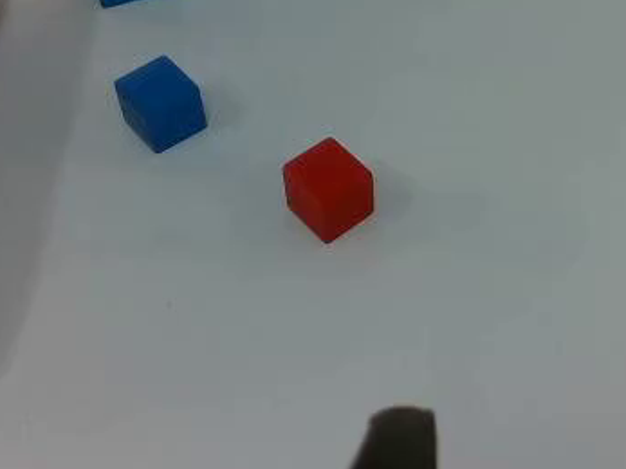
### Width across the small blue block at (161, 103), please. Answer in meters. Just the number.
0.040

### Give me the range from the camera to the red block at (327, 188). Answer in meters. Just the number.
0.474

### Before I do anything, I need to know how wide the red block at (327, 188) is. Answer in meters. Just the number.
0.043

### Tell me how far into the scene the small blue block at (161, 103) sits, measured from the camera. Answer in meters. Just the number.
0.511

